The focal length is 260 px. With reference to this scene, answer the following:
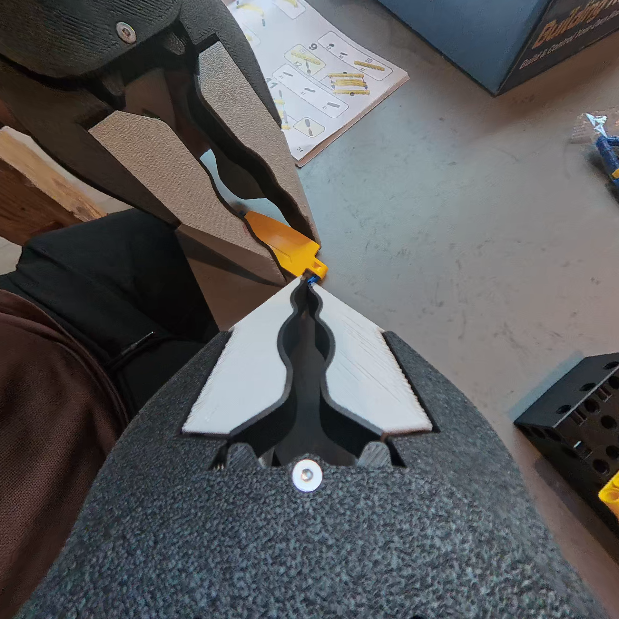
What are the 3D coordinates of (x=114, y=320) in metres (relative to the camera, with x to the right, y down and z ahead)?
(-0.199, 0.012, 0.265)

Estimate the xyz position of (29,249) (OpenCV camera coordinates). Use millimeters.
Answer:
(-319, -69, 296)

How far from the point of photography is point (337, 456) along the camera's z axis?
130 mm

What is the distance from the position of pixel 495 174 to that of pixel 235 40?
0.17m

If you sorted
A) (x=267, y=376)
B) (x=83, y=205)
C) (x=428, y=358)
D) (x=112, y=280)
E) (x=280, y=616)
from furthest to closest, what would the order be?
(x=83, y=205) > (x=112, y=280) > (x=428, y=358) > (x=267, y=376) > (x=280, y=616)

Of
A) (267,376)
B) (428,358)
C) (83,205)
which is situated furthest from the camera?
(83,205)

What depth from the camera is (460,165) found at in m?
0.18

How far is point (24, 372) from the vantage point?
6.67 inches

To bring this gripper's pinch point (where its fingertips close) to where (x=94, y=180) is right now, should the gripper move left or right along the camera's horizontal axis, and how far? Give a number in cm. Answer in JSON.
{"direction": "left", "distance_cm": 7.8}

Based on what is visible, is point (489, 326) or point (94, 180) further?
point (489, 326)

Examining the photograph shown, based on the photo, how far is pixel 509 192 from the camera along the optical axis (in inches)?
6.84

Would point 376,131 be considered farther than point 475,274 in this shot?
Yes

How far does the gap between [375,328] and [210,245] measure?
8.5 cm

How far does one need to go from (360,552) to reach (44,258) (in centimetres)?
40.1

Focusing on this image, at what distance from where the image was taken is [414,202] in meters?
0.17

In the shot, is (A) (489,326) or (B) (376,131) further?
(B) (376,131)

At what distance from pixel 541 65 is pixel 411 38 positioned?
0.346 ft

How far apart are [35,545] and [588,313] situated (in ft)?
1.08

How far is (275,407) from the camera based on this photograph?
0.07 metres

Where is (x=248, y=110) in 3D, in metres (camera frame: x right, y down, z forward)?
(-0.028, -0.093, 0.121)

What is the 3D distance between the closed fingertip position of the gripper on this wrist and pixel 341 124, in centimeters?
13.5

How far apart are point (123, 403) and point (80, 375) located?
1.49 inches

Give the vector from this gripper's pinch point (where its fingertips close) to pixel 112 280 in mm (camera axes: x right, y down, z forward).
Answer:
(-217, -18, 134)

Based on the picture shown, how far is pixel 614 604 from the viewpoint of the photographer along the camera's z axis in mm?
109

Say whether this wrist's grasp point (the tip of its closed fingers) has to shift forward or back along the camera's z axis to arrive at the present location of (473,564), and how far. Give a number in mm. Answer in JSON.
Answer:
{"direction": "back", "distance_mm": 112}

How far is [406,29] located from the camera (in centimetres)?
22.9

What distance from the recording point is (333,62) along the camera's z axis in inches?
8.52
